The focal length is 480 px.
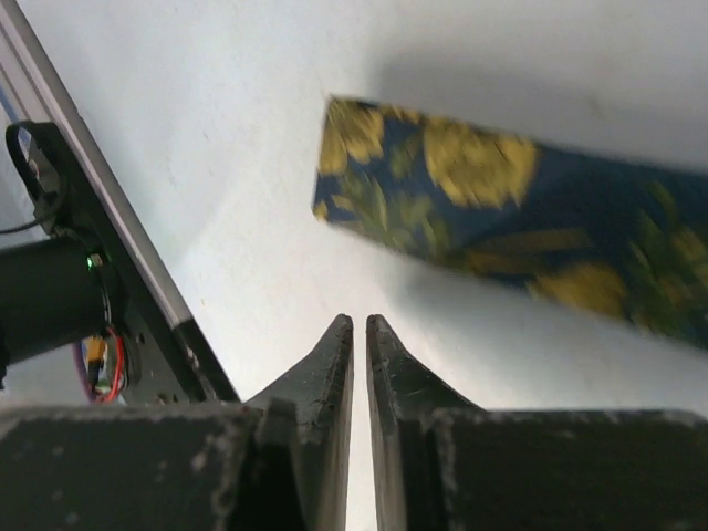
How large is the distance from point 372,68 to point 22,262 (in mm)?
215

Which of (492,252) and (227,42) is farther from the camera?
(227,42)

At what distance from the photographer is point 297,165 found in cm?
17.0

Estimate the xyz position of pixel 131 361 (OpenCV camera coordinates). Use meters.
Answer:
(-0.133, 0.057, 0.285)

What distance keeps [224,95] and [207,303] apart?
101mm

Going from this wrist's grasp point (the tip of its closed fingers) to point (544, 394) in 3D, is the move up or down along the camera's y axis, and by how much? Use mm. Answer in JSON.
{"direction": "down", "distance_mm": 18}

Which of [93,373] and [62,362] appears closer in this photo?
[93,373]

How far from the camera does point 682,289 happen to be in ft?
0.287

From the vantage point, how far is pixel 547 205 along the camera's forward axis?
0.095 metres

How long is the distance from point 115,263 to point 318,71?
17.6cm

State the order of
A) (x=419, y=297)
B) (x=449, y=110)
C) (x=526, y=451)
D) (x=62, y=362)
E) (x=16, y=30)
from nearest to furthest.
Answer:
(x=526, y=451) < (x=449, y=110) < (x=419, y=297) < (x=16, y=30) < (x=62, y=362)

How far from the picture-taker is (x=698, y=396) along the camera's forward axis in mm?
107

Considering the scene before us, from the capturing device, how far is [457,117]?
127mm

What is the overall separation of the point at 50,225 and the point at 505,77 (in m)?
0.286

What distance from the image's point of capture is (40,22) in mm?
272

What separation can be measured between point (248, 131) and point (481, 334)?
114 millimetres

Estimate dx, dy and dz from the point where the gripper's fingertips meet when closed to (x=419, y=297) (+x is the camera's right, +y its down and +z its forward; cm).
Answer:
(2.0, -0.8, 0.2)

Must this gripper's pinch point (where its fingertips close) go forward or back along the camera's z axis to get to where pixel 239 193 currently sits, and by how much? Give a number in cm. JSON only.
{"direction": "forward", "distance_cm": 4.6}

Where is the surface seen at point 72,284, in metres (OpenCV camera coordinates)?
(-0.151, 0.010, 0.256)

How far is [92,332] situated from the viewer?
27.4 cm

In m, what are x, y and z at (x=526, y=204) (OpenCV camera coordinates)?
(0.035, -0.013, 0.097)

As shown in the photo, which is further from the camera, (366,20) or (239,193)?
(239,193)

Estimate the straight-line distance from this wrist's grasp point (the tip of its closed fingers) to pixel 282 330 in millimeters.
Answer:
62

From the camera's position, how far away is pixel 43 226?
0.977 ft

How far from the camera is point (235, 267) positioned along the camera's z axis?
212 mm

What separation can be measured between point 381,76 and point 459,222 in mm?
57

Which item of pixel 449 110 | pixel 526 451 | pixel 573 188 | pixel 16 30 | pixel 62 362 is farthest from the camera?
pixel 62 362
